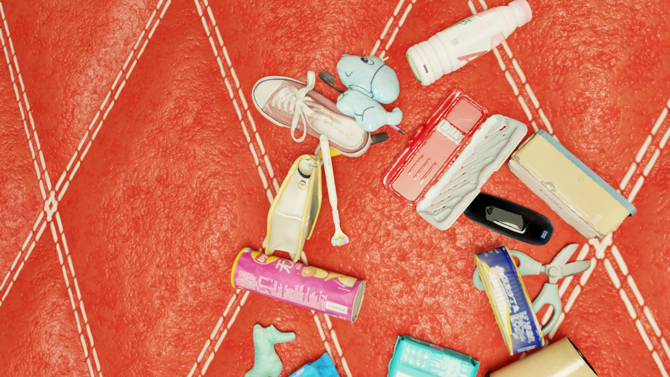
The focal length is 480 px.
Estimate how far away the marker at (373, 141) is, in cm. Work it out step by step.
Opposite edges: (315, 154), (388, 136)
Actual size across the line of sight ≈ 12.8 cm
Apparent size = √((388 − 315)² + (154 − 136)²) = 75 px
Distance from the camera = focal length × actual size ÷ apparent size = 480 × 12.8 ÷ 75 = 81.9 cm
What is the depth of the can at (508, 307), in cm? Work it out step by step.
Opposite edges: (487, 251), (527, 350)
Actual size across the line of sight ≈ 15.3 cm
Apparent size = √((527 − 487)² + (350 − 251)²) = 107 px
Distance from the camera = focal length × actual size ÷ apparent size = 480 × 15.3 ÷ 107 = 68.6 cm
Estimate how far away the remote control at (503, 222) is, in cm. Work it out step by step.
Opposite edges: (470, 203), (552, 235)
Actual size across the line of sight ≈ 13.5 cm
Apparent size = √((552 − 470)² + (235 − 203)²) = 88 px
Distance from the camera = focal length × actual size ÷ apparent size = 480 × 13.5 ÷ 88 = 73.6 cm
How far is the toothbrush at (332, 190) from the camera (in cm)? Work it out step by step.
Opposite edges: (327, 136), (340, 246)
Actual size across the line of sight ≈ 17.7 cm
Apparent size = √((340 − 327)² + (246 − 136)²) = 111 px
Distance from the camera = focal length × actual size ÷ apparent size = 480 × 17.7 ÷ 111 = 76.5 cm
